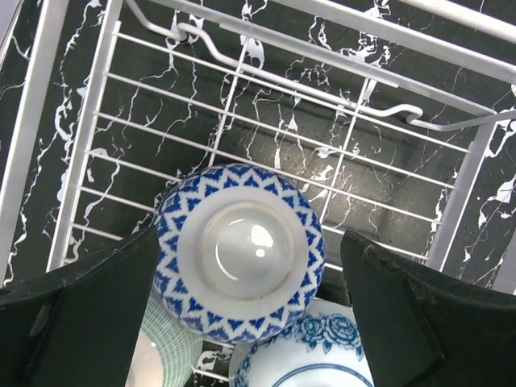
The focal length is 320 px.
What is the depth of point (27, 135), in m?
0.156
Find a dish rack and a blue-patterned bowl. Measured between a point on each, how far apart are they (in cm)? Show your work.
Dish rack: at (31, 106), depth ≈ 15.2 cm
Blue-patterned bowl: at (239, 272), depth ≈ 15.5 cm
Difference in the image plane ≈ 12.9 cm
Depth difference = 15.5 - 15.2 = 0.3 cm
Straight-line distance = √(difference in the image plane² + depth difference²) = √(12.9² + 0.3²) = 12.9 cm
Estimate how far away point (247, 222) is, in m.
0.158
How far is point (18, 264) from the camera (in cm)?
26.7
